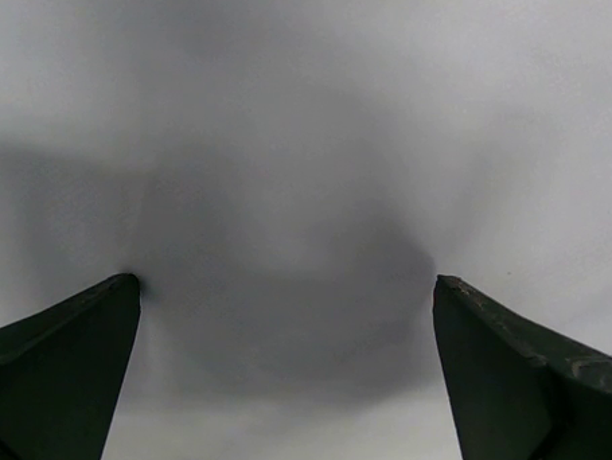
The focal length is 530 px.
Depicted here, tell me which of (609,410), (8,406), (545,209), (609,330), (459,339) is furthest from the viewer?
(609,330)

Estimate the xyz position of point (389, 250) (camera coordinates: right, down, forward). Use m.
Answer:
(0.024, 0.006, 0.150)

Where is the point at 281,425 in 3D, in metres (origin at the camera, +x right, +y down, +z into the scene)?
(-0.008, 0.068, 0.183)

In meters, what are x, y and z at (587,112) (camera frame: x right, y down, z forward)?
(0.072, -0.030, 0.135)

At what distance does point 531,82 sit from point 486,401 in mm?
77

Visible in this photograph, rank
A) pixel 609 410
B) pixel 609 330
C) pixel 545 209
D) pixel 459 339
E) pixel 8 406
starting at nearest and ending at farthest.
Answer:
1. pixel 609 410
2. pixel 8 406
3. pixel 459 339
4. pixel 545 209
5. pixel 609 330

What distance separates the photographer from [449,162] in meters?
0.138

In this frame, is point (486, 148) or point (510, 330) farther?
point (486, 148)

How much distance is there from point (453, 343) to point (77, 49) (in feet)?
0.366

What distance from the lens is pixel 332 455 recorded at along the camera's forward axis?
0.193 m

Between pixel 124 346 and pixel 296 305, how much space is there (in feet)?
0.162

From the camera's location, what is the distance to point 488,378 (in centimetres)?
10.4

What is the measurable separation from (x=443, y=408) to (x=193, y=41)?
14.5 cm

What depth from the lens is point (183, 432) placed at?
181mm

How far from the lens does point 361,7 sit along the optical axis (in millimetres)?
118

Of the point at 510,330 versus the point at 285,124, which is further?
the point at 285,124

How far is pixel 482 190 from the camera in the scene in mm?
143

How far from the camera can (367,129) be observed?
132mm

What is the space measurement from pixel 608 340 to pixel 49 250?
17.6 centimetres

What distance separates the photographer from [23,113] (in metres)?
0.123

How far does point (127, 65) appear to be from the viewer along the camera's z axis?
0.120 m

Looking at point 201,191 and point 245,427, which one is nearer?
point 201,191

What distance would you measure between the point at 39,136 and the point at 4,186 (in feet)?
0.057
